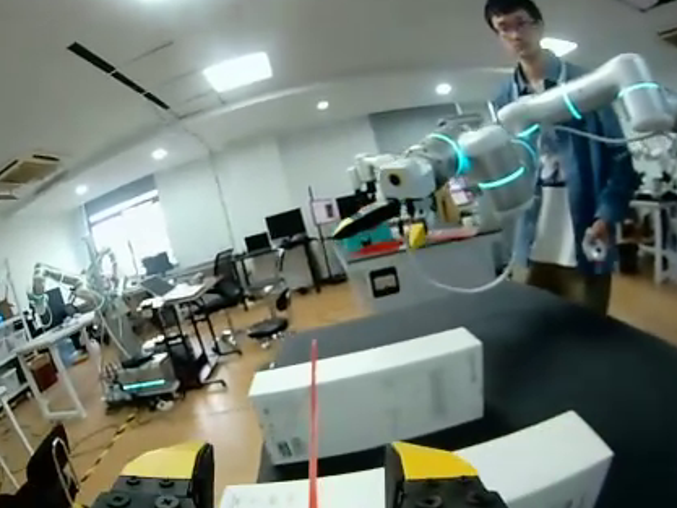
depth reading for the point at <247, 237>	4.83 m
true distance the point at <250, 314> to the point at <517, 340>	4.17 m
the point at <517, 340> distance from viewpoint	0.57 m
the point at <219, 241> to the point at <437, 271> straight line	4.00 m
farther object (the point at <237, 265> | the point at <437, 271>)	The point at <237, 265>
